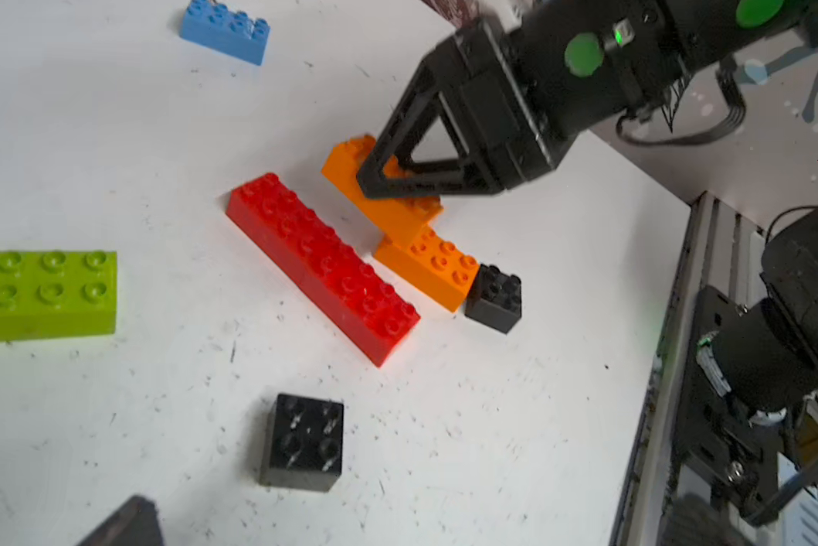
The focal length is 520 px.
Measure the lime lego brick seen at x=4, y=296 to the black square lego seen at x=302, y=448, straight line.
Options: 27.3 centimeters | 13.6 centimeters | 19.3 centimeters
13.6 centimeters
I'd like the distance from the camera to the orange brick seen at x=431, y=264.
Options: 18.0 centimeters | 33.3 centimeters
33.3 centimeters
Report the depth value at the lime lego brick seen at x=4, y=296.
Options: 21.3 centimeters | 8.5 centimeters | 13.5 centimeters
21.3 centimeters
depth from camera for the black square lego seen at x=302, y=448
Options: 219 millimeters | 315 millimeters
219 millimeters
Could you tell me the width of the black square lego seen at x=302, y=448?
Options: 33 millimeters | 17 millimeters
33 millimeters
